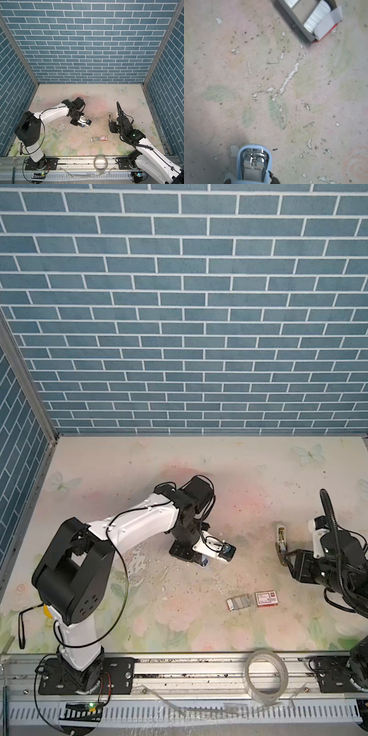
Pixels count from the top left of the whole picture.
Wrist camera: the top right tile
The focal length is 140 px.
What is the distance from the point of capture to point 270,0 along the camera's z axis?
0.137 meters

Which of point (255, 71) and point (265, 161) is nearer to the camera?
point (265, 161)

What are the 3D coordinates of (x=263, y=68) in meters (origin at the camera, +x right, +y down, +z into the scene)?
(-0.014, -0.021, 0.140)

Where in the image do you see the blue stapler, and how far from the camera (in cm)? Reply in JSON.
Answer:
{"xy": [253, 170], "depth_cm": 7.8}

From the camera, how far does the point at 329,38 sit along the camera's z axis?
0.478 feet

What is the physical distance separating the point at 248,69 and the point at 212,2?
2.70 inches

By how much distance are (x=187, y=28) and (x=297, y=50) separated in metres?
0.112

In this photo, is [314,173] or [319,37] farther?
[314,173]

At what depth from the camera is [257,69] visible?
139 millimetres

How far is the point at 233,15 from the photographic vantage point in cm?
13.3

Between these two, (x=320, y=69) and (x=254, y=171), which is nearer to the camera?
(x=254, y=171)

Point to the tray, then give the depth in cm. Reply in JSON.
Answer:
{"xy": [303, 5], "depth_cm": 14.1}

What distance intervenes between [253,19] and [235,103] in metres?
0.079

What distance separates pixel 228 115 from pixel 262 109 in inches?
1.47

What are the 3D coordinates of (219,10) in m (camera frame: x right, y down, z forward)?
(-0.057, -0.074, 0.131)

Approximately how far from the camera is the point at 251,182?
0.207 feet

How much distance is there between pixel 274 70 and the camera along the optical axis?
141 millimetres

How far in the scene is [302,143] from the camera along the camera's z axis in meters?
0.149

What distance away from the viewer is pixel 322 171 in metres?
0.154
